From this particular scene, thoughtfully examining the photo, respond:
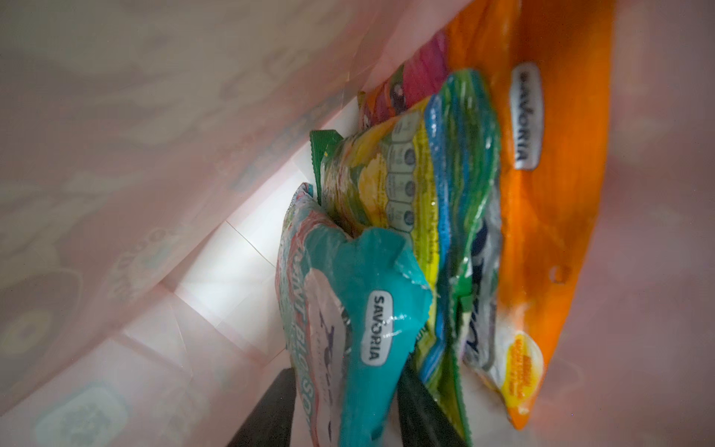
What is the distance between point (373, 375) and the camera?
0.242ft

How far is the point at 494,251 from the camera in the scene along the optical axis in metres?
0.08

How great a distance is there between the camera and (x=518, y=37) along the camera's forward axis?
66 mm

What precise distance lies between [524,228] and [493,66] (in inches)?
1.83

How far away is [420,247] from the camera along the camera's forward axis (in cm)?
8.5

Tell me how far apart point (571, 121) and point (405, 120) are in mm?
48

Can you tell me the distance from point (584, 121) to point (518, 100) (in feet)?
0.05

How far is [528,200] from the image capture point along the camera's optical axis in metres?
0.07

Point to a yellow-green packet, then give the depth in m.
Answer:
[410,174], 0.089 m

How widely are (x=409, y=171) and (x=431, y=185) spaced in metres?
0.01

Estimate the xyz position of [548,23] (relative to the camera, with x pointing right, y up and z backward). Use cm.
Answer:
(5.0, 4.9, -6.1)

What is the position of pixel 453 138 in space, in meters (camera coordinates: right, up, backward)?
(0.035, 0.030, -0.082)

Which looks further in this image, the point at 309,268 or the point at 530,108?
the point at 309,268

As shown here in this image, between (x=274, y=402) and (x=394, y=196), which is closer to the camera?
(x=274, y=402)

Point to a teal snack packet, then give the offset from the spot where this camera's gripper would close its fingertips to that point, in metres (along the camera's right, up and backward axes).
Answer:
(363, 294), offset (0.006, 0.035, 0.021)

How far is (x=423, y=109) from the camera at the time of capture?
86 millimetres

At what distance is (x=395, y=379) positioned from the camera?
77 mm

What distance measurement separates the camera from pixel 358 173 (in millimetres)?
112
